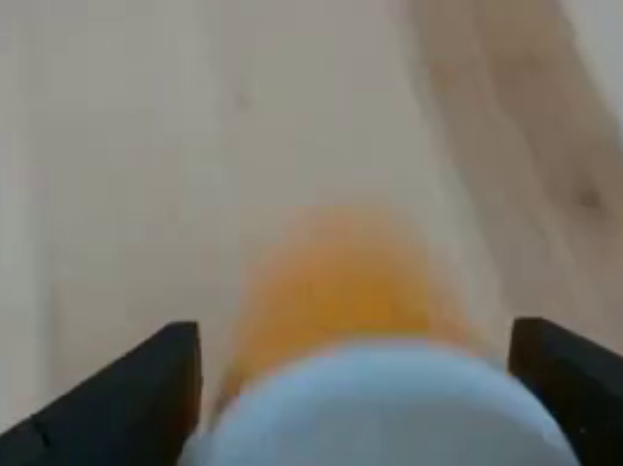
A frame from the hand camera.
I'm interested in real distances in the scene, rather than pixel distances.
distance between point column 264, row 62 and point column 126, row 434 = 4.8 inches
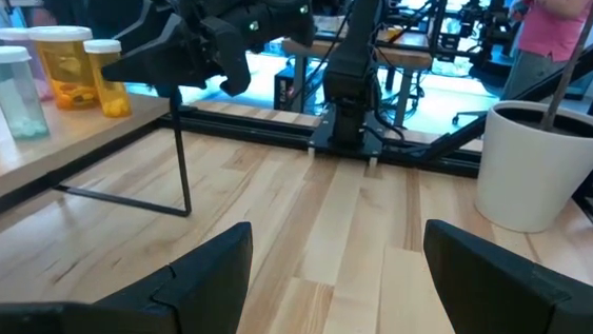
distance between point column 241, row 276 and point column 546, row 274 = 2.8 inches
